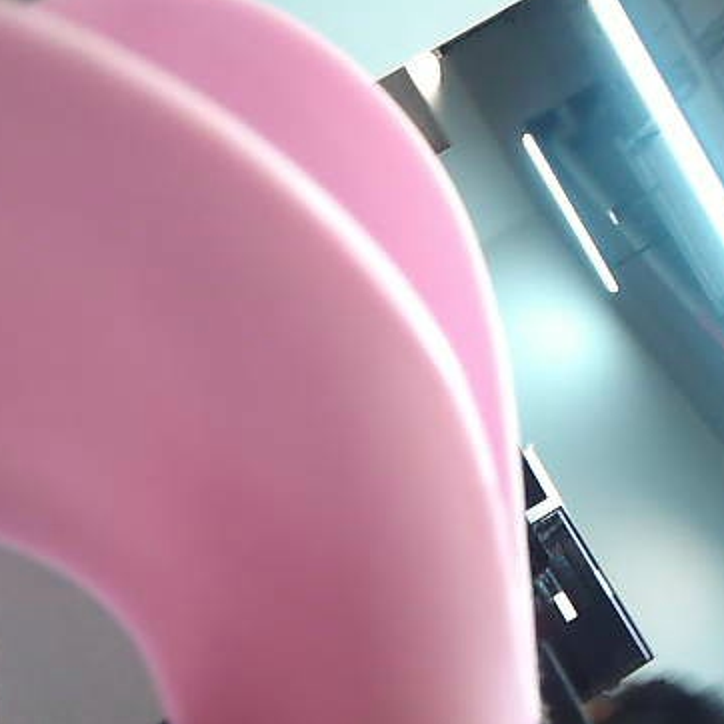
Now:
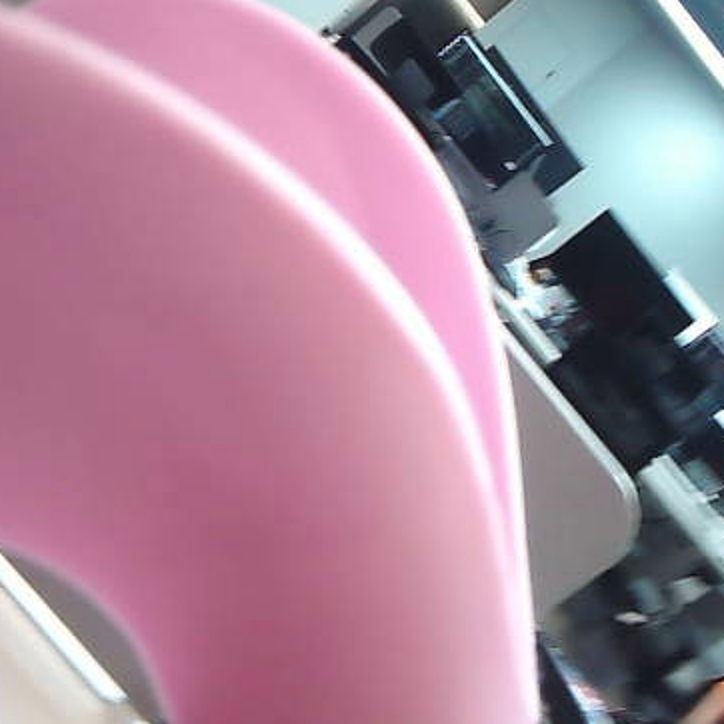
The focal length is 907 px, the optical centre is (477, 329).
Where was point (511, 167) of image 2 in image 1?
hidden
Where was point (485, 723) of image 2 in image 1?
moved
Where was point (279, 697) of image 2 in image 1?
moved
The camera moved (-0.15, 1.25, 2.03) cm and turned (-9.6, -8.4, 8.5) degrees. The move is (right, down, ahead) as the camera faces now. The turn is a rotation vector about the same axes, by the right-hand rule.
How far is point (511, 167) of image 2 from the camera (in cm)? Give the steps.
Match in image 1: hidden, so can't triangulate
Depth by eye ~ 416.7 cm
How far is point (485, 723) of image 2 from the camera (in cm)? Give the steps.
Match in image 1: it moved, so can't triangulate
Depth by eye ~ 7.7 cm
